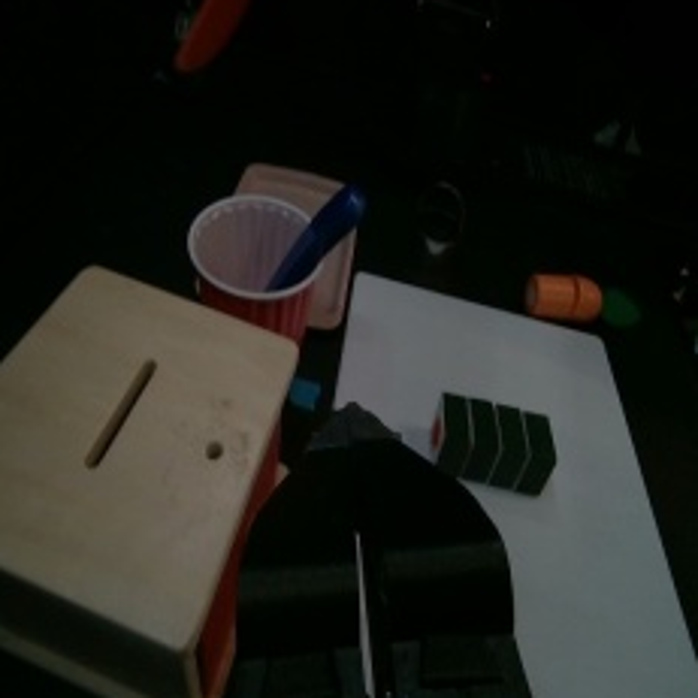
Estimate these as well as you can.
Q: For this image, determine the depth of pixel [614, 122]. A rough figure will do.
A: 79 centimetres.
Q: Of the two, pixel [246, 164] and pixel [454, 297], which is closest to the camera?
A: Pixel [454, 297].
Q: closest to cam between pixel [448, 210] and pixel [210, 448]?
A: Pixel [210, 448].
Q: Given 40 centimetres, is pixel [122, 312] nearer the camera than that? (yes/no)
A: Yes.
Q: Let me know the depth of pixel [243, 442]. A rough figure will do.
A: 22 centimetres.
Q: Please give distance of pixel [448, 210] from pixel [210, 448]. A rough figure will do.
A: 46 centimetres.
